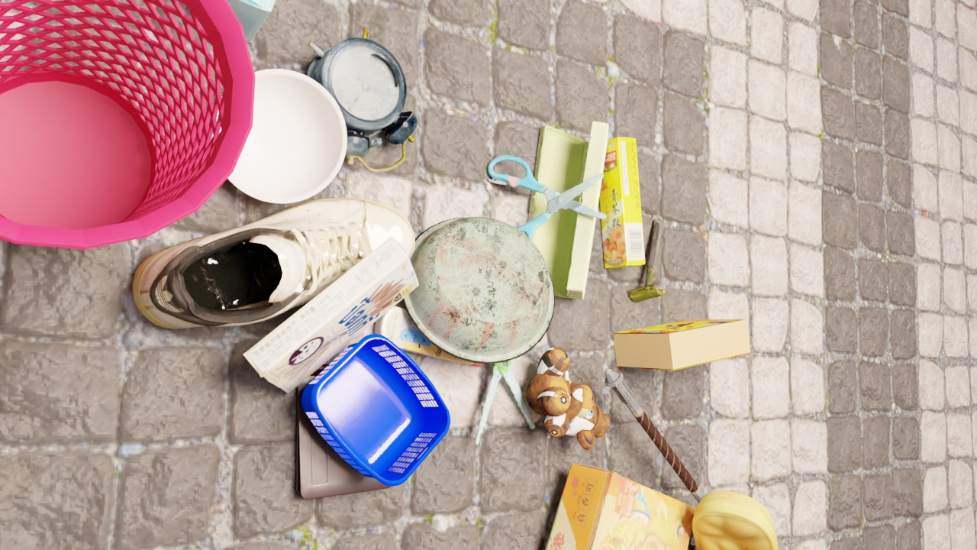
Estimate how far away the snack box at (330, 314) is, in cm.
58.7
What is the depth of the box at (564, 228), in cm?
76.7
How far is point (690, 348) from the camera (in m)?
0.791
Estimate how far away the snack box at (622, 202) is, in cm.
80.8
